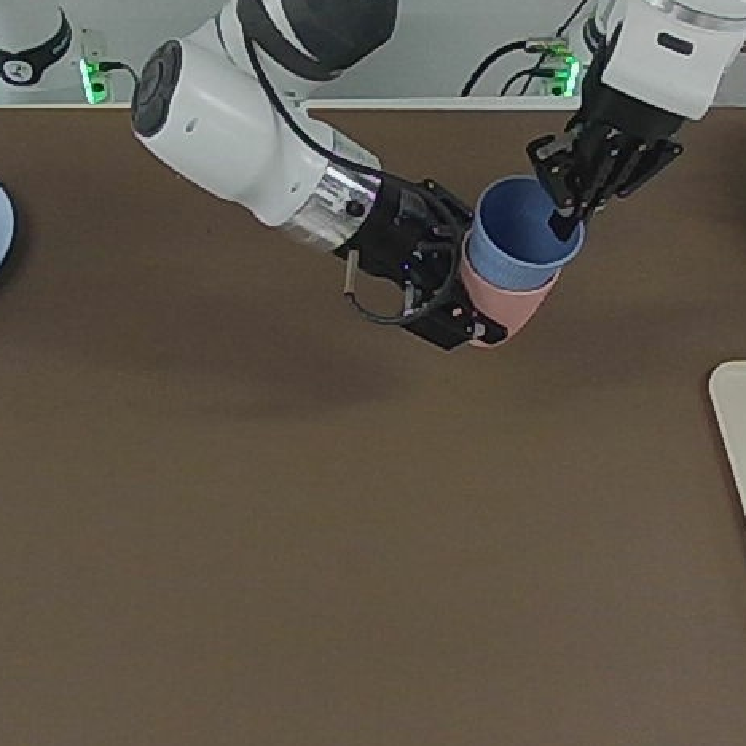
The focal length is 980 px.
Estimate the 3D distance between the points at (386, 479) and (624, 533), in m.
0.23
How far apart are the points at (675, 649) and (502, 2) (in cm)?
137.3
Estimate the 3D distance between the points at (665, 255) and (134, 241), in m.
0.60
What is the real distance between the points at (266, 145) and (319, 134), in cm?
4.9
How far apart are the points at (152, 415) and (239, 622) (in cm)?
23.0
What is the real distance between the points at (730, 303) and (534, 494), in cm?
33.0
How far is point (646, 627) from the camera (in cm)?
87.2
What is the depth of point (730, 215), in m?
1.15
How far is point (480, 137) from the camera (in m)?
1.22
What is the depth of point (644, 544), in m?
0.92
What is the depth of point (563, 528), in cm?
92.2
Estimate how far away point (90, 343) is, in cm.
103.3
